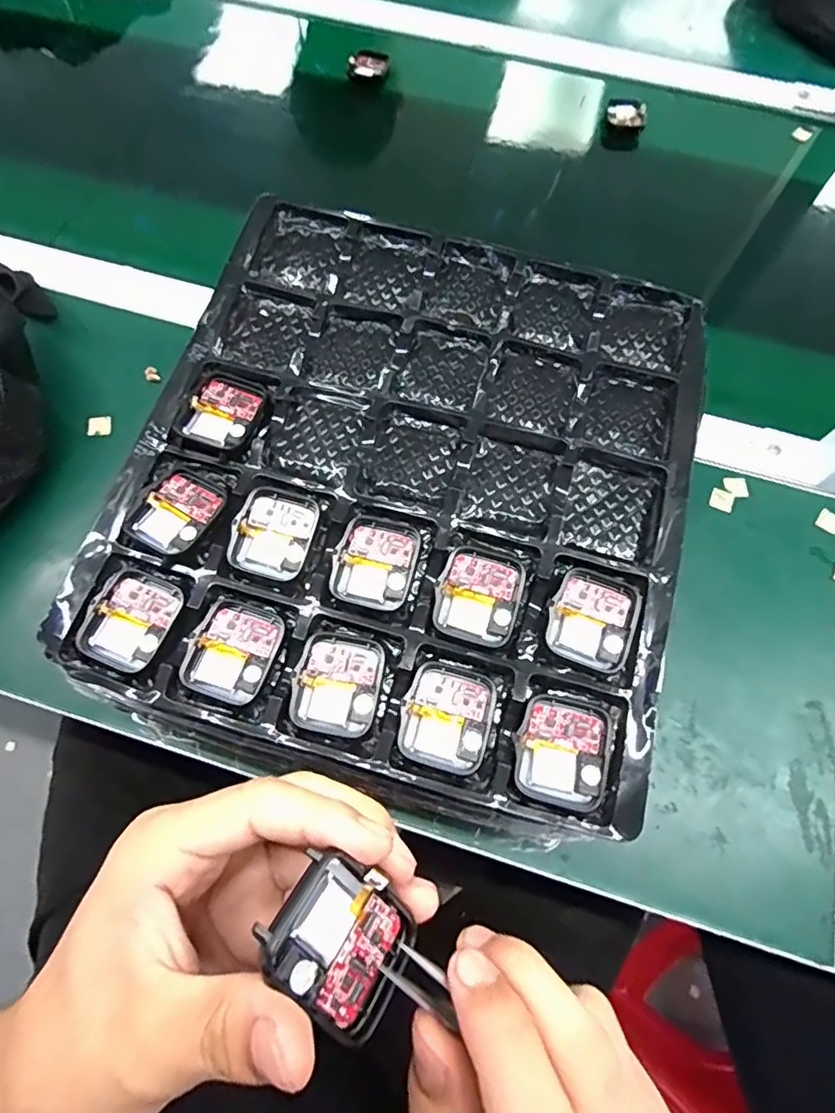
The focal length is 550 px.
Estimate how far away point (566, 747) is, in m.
0.229
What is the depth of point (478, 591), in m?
0.249
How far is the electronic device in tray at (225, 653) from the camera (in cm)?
24.6
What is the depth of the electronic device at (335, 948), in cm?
15.9
